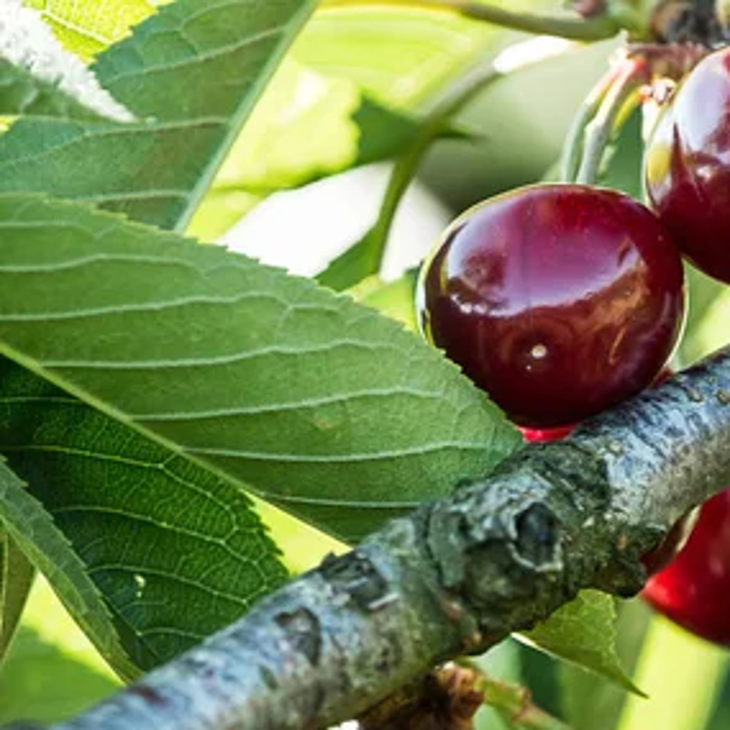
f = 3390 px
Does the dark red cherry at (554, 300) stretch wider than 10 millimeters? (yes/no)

Yes.

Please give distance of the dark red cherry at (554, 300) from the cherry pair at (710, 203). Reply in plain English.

Close to 19 millimeters.

